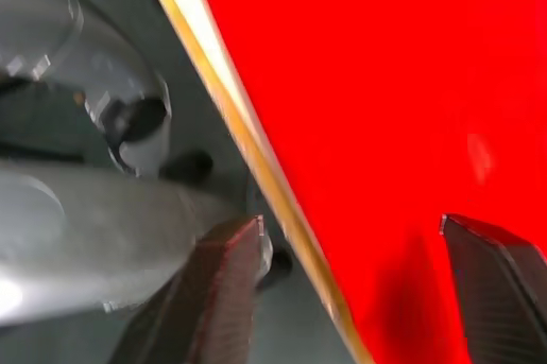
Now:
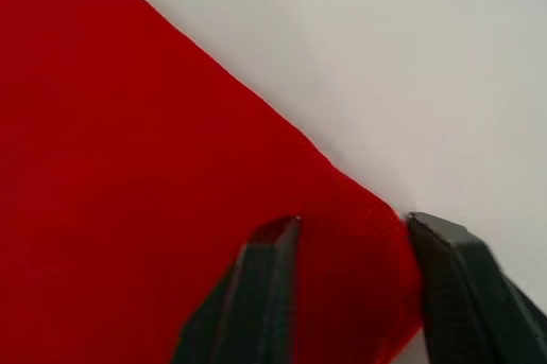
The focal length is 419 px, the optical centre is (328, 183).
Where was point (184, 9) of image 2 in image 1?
out of view
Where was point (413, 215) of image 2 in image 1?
on the gripper
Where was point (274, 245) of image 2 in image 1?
on the gripper
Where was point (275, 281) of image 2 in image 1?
on the gripper
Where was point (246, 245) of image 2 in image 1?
on the gripper
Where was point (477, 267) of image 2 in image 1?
on the gripper
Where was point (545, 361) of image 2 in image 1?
on the gripper
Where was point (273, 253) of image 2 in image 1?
on the gripper
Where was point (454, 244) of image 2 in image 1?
on the gripper
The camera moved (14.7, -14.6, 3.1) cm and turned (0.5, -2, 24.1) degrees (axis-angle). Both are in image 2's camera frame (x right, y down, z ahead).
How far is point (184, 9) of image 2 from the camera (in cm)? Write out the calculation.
In image 1: out of view, so can't triangulate
Estimated depth ≈ 13.0 cm
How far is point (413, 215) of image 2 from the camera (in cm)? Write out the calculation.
In image 1: it moves with the camera, so can't triangulate
Estimated depth ≈ 9.3 cm
